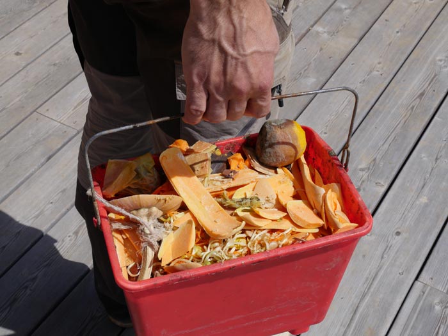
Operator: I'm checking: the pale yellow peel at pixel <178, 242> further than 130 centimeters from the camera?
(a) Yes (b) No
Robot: (b) No
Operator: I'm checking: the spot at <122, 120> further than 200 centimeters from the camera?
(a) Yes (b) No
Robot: (b) No
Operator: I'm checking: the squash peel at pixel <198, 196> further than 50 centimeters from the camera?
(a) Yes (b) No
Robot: (a) Yes
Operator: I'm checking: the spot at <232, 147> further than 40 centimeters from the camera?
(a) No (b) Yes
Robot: (b) Yes
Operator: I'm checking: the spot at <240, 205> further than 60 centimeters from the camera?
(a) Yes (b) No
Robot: (a) Yes
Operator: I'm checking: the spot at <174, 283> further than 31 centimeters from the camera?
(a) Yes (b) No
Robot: (a) Yes
